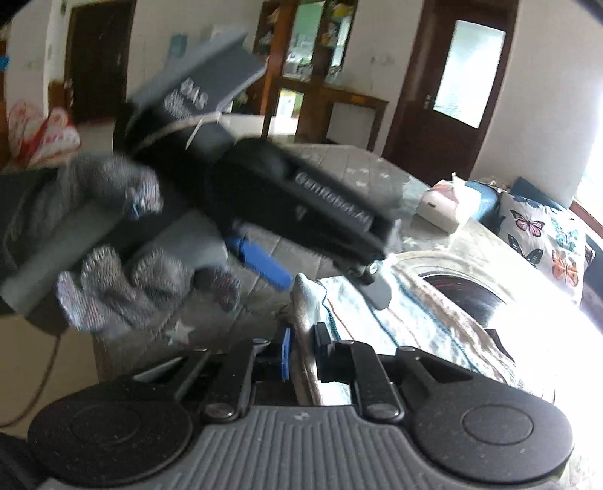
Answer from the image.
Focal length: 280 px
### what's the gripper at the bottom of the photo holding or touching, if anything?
it's got a white striped cloth between its fingers.

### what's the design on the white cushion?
butterflies

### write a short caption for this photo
a gloved hand works a black gripper over a table in a bright room, with another gripper in the foreground.

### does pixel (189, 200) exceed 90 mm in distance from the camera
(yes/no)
yes

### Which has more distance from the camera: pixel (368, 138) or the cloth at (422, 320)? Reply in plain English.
Looks like pixel (368, 138).

